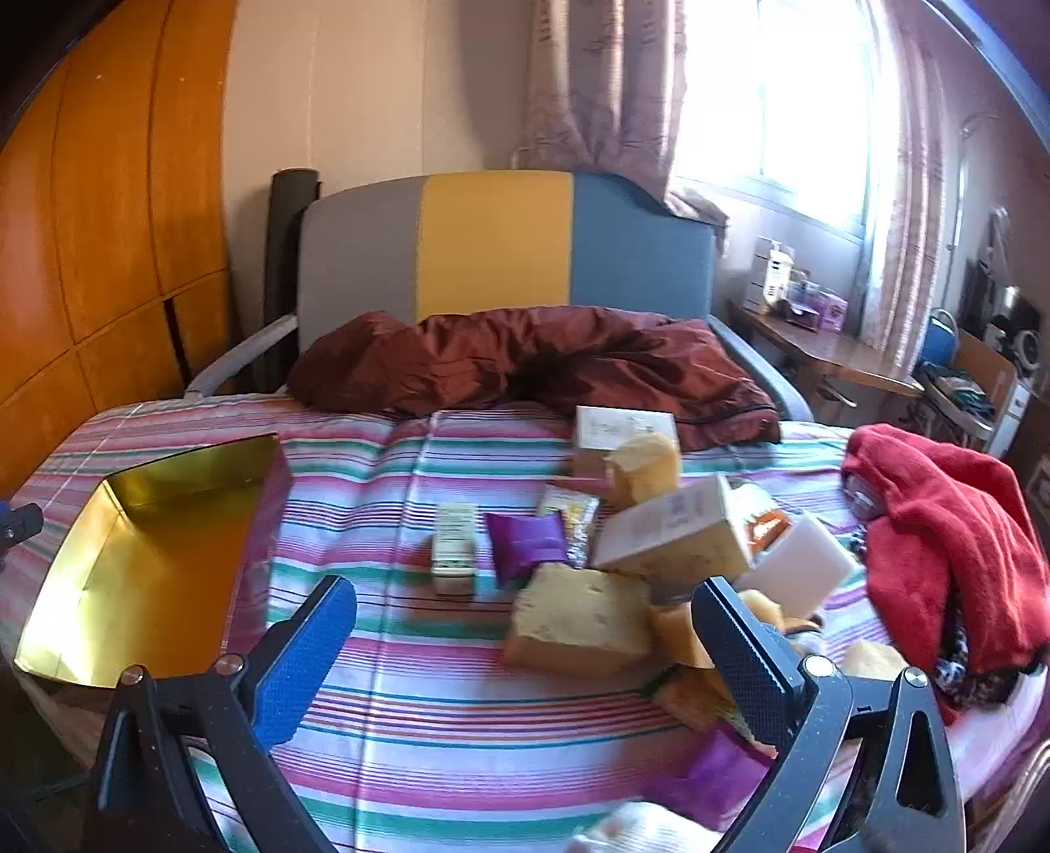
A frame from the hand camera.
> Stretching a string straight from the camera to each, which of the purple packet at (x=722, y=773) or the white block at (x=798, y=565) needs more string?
the white block
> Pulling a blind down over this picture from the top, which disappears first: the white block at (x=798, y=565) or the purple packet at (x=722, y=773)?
the white block
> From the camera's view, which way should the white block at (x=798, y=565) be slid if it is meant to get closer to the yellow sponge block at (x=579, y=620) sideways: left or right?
left
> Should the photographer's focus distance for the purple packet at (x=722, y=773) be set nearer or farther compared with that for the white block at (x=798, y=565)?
nearer
